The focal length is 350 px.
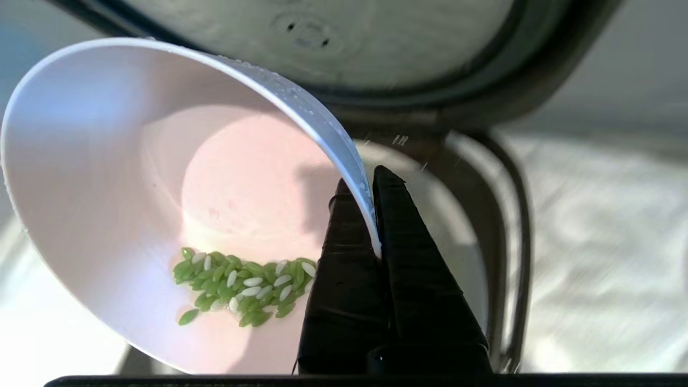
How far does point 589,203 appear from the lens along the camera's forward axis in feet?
1.073

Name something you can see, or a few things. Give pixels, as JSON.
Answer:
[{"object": "bowl", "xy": [162, 215]}]

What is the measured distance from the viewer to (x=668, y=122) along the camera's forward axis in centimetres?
32.9

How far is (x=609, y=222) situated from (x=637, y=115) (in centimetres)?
11.2

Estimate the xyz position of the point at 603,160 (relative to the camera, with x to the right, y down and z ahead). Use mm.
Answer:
(248, -33, 333)

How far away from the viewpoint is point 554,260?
0.321 m

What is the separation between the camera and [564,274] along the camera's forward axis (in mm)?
315

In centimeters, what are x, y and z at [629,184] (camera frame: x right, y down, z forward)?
(26.4, -1.0, 32.3)

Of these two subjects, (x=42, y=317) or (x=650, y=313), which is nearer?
(x=650, y=313)

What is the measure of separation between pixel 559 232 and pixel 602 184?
0.062 m

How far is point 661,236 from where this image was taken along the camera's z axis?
11.97 inches

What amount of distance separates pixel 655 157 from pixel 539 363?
22.0cm

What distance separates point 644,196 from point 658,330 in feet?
0.380

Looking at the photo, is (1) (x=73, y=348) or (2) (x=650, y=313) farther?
(1) (x=73, y=348)

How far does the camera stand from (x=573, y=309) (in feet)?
0.996

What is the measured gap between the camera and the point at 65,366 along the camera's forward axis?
1.363 feet

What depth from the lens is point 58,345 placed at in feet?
1.409
